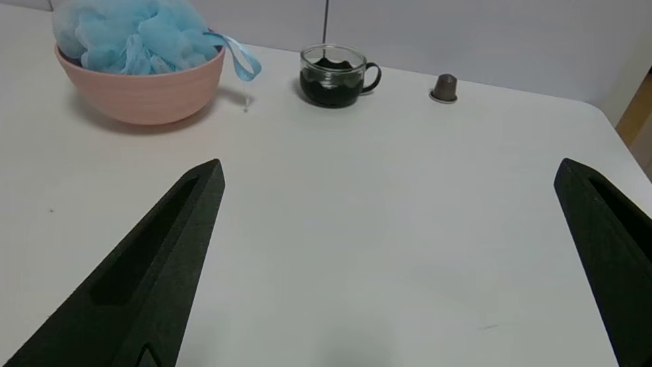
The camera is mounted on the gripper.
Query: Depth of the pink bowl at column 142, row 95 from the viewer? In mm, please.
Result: The pink bowl at column 142, row 95 sits about 384 mm away.
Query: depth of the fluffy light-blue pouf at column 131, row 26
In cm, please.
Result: 38 cm from the camera.
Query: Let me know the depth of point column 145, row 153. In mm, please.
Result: 413 mm or so.
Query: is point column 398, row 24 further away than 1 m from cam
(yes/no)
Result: No
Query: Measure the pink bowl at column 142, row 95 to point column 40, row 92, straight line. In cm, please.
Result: About 18 cm.
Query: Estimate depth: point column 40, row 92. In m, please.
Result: Its depth is about 0.48 m.
